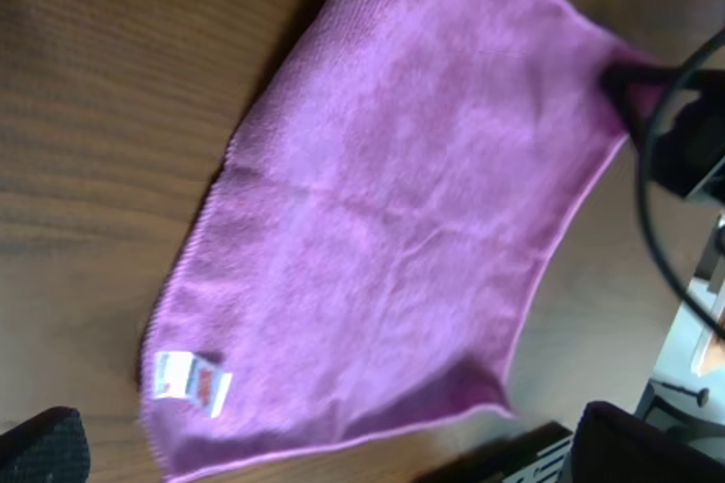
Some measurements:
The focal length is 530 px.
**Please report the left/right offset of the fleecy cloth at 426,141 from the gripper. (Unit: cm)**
Right 5.8 centimeters.

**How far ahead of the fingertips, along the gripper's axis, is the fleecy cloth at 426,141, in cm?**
Around 21.3 centimeters.

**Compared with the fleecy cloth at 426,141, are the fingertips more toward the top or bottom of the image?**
Bottom.

